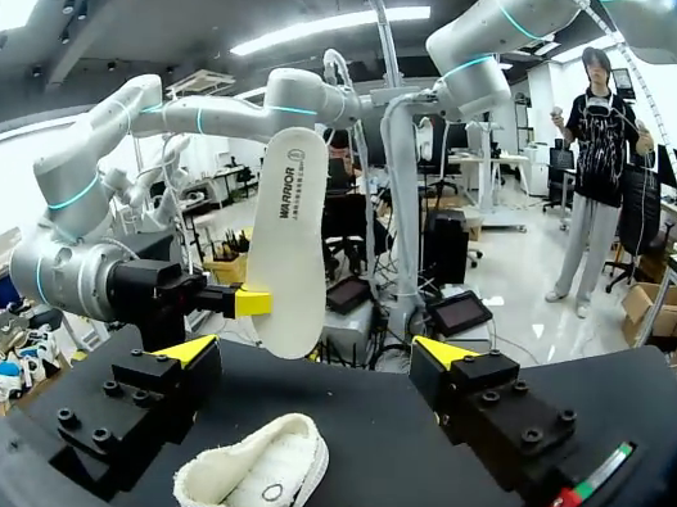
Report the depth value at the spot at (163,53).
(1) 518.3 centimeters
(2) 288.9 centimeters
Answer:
(2)
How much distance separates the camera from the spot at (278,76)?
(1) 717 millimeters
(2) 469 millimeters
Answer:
(2)
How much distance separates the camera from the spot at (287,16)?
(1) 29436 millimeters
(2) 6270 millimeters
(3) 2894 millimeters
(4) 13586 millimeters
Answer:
(3)
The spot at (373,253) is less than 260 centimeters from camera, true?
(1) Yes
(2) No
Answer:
(1)
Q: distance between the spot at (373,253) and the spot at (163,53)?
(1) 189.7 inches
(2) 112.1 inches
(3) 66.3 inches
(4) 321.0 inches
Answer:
(1)
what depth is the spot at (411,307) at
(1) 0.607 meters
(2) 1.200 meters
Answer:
(2)
